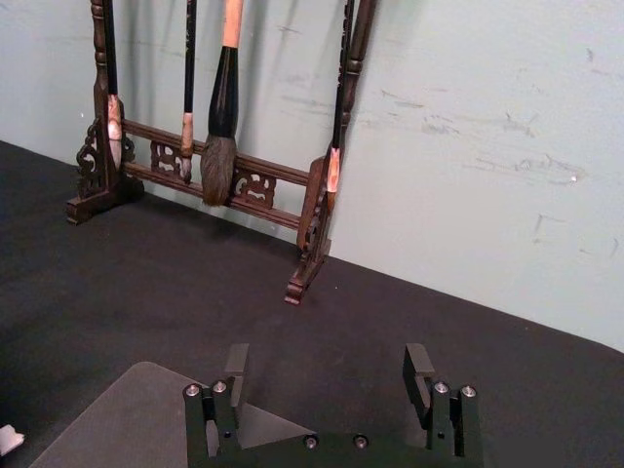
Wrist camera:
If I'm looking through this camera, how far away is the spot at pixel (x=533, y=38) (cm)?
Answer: 28.9 centimetres from the camera.
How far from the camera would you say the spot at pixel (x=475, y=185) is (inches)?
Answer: About 13.7 inches.
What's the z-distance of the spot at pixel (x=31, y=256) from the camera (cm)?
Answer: It's about 34.7 centimetres away.
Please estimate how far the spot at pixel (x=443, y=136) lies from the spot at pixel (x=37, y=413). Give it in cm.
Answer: Roughly 35.9 centimetres in a straight line.
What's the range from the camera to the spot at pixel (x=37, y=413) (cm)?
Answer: Roughly 22.4 centimetres.
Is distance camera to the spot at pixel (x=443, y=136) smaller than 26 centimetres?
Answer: no
